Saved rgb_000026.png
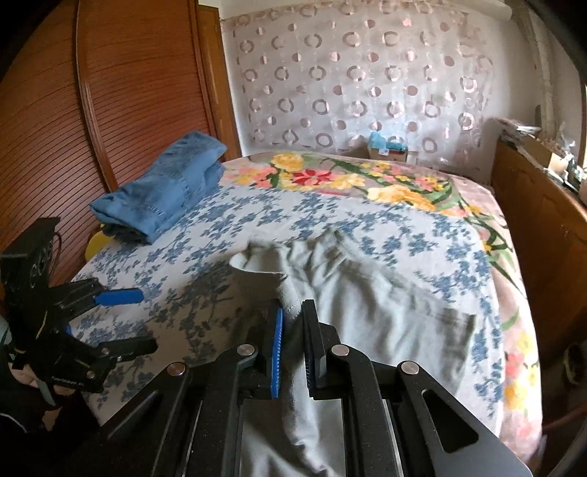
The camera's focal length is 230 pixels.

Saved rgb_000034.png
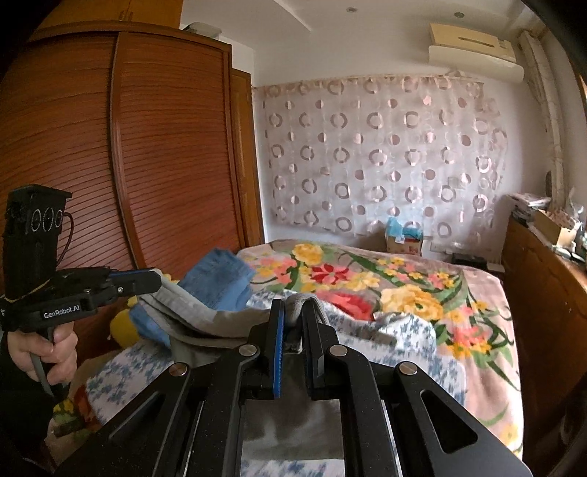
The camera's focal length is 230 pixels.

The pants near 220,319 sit 0.15 m from the camera.
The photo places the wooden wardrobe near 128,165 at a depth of 0.69 m.
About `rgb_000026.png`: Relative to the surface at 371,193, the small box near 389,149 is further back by 0.63 m.
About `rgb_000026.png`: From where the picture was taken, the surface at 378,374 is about 0.07 m away.
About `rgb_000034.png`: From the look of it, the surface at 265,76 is 1.81 m from the camera.
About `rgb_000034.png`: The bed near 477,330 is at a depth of 0.67 m.
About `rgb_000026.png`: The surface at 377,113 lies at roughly 1.51 m from the camera.
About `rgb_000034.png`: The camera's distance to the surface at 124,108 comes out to 0.58 m.
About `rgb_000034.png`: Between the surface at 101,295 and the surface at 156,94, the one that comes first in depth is the surface at 101,295.
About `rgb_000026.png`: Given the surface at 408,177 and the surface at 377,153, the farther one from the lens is the surface at 377,153.
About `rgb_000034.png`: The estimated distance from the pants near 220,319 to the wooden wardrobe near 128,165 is 0.87 m.
